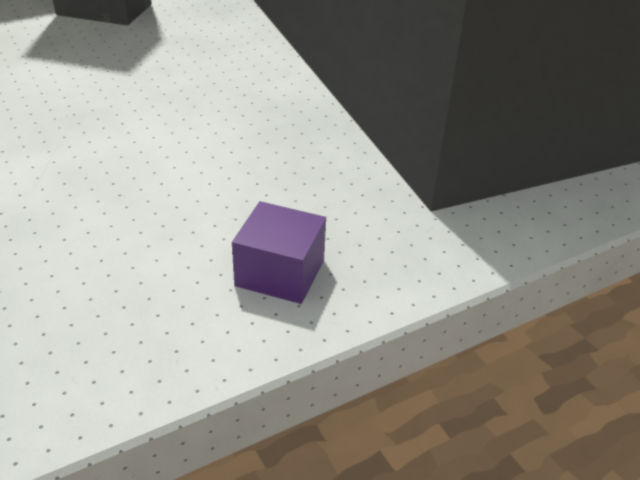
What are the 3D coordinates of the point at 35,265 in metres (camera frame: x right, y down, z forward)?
(-0.111, 0.010, 0.280)

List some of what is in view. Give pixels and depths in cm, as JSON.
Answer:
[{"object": "block", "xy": [279, 251], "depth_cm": 25.7}]

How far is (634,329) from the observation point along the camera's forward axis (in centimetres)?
114.5

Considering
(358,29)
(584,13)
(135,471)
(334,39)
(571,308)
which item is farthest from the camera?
(571,308)

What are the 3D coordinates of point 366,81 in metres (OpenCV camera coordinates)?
(0.022, -0.077, 0.346)

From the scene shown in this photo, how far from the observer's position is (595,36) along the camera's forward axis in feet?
0.943

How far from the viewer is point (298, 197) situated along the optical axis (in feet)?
1.046

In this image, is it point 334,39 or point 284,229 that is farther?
point 334,39

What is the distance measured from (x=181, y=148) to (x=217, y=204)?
0.049 meters

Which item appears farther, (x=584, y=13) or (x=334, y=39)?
(x=334, y=39)

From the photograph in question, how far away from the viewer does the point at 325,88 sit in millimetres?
396

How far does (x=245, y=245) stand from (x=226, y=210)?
5.5 centimetres

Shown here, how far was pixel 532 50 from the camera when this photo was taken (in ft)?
0.916

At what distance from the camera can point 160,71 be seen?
40.5cm

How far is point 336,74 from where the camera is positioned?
0.379m

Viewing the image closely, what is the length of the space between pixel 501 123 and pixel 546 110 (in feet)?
0.073

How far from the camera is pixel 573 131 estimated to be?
318mm

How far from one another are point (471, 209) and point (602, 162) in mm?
75
